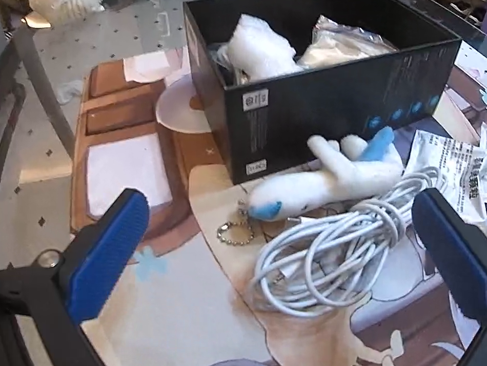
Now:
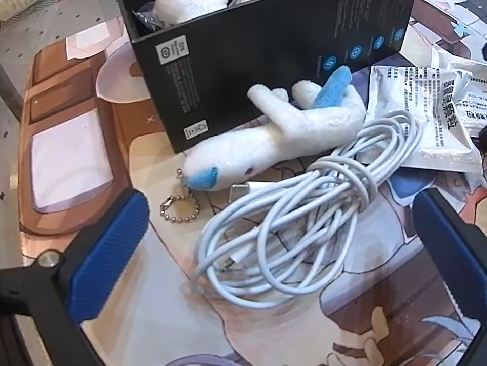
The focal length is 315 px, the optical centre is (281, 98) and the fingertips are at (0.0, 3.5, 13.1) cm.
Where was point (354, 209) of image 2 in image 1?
[385, 244]
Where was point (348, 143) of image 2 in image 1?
[387, 192]
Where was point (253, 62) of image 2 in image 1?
[313, 115]
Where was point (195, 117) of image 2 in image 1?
[257, 156]
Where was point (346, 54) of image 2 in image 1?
[389, 115]
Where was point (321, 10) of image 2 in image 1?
[376, 78]
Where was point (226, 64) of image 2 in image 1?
[292, 115]
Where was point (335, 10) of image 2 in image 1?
[386, 79]
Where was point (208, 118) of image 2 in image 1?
[268, 158]
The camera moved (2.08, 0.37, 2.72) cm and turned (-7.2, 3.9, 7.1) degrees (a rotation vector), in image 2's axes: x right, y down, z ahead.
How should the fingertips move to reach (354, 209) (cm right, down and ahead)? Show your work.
Same point in image 1: (385, 244)
Lens distortion: too large to triangulate
Estimated depth: about 12.4 cm
Right of the camera: about 3.1 cm
Down from the camera: about 4.7 cm
Offset = (right, down, depth) - fingertips = (3.1, 4.7, 12.4) - (0.0, 3.5, 13.1) = (3.1, 1.2, -0.7) cm
Would the fingertips close on that exact spot? maybe
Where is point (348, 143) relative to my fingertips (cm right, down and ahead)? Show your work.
Same point in image 1: (387, 192)
Lens distortion: too large to triangulate
Estimated depth: about 14.7 cm
Right of the camera = (x - centre x) * depth / focal length = (348 - 281) * 14.7 / 315 = 3.1 cm
Down from the camera = (y - centre y) * depth / focal length = (143 - 98) * 14.7 / 315 = 2.1 cm
Offset = (right, down, depth) - fingertips = (3.1, 2.1, 14.7) - (0.0, 3.5, 13.1) = (3.1, -1.4, 1.6) cm
Would the fingertips close on that exact spot? no
